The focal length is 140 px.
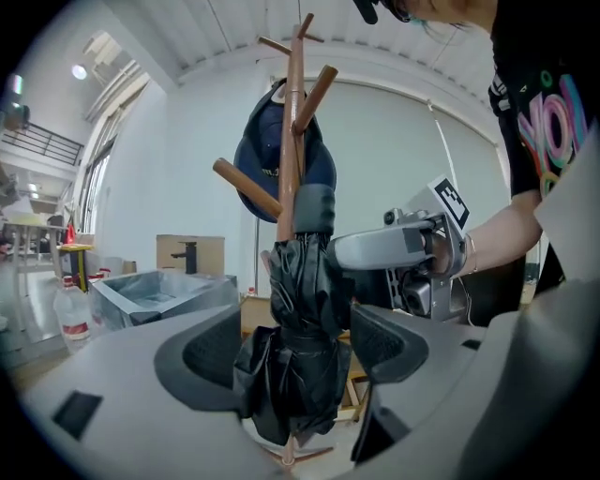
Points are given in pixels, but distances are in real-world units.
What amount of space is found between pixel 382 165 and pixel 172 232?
1681 millimetres

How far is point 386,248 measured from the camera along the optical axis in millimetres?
105

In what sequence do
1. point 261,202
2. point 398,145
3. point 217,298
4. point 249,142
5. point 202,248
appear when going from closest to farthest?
point 261,202
point 249,142
point 217,298
point 202,248
point 398,145

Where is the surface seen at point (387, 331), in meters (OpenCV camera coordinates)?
(0.040, 0.043, 0.052)

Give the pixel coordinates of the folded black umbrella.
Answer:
(302, 281)

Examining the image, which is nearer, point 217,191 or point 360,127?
point 217,191

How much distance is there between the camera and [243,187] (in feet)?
0.48

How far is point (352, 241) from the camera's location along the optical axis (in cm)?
10.7

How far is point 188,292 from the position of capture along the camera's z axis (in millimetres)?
421

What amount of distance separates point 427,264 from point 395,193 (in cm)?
114.8

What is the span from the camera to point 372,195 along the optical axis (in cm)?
101.7

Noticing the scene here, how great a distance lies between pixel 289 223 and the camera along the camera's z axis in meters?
0.17

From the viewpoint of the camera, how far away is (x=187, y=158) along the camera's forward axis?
0.80m

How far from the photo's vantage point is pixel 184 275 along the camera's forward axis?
2.090 ft

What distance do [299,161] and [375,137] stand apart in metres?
1.34

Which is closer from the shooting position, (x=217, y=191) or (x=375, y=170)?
(x=217, y=191)

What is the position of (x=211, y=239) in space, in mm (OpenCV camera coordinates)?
(-503, 5, 731)

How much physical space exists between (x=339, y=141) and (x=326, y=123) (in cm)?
22.0
